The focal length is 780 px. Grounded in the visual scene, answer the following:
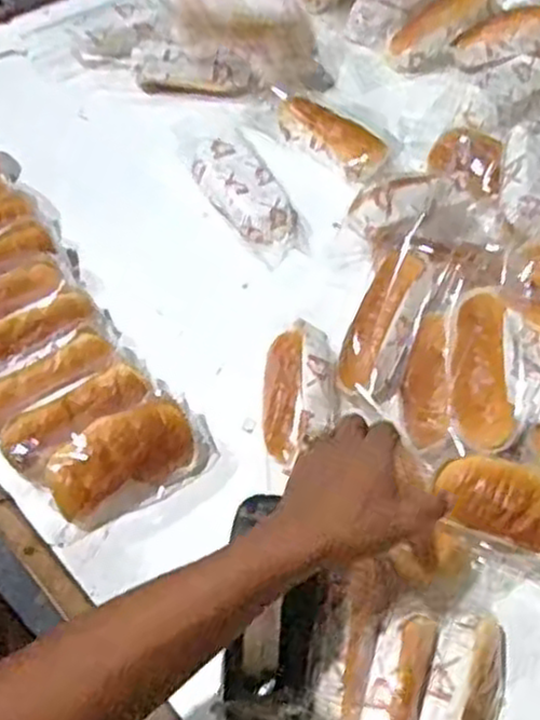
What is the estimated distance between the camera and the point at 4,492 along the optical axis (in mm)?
710

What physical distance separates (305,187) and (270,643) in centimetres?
56.7

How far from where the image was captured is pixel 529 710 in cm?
61.3

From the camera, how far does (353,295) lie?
0.82 metres

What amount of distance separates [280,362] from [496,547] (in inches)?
10.21

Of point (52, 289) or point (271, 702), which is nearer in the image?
point (271, 702)

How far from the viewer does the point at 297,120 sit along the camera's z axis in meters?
0.96

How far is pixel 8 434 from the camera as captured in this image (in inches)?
27.51

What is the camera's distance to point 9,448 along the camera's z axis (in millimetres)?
692

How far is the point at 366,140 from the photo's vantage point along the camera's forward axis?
93.1 cm

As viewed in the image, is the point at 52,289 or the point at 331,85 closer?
the point at 52,289

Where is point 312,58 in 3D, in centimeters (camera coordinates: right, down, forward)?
(5.6, -37.8, 102.4)

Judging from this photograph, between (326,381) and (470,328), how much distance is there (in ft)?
0.45

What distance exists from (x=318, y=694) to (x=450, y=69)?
806mm

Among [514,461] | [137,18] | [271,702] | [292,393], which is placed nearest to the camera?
[271,702]

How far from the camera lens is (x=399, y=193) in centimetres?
78.9

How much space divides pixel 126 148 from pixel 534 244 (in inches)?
19.81

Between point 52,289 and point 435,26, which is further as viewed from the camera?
point 435,26

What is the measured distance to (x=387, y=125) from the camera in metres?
0.95

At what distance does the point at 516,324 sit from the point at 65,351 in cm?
41.3

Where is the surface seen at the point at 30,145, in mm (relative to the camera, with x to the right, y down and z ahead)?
(-281, -251, 974)

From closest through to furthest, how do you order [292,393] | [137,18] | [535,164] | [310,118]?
[292,393] → [535,164] → [310,118] → [137,18]

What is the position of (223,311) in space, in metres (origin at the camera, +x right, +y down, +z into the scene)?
(-0.049, -0.050, 0.837)
